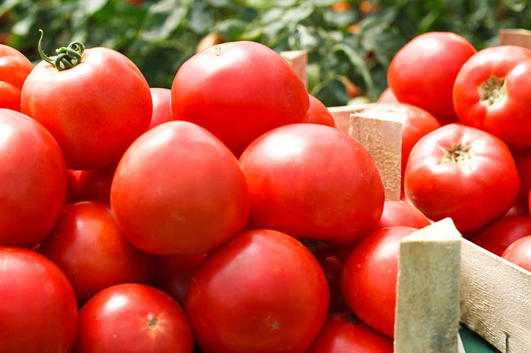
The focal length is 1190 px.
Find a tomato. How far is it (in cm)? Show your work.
Position in the image: (312, 183)
Opposite edges: (241, 158), (382, 209)
Span in pixels = sqrt((382 - 241)**2 + (209 - 158)**2) = 150 px
Physical span ~ 8.2 cm
Depth = focal length * physical span / span in pixels = 1190 * 8.2 / 150 = 65.1 cm
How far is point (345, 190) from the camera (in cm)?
64.6
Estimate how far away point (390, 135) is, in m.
0.771
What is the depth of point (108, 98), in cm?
66.1
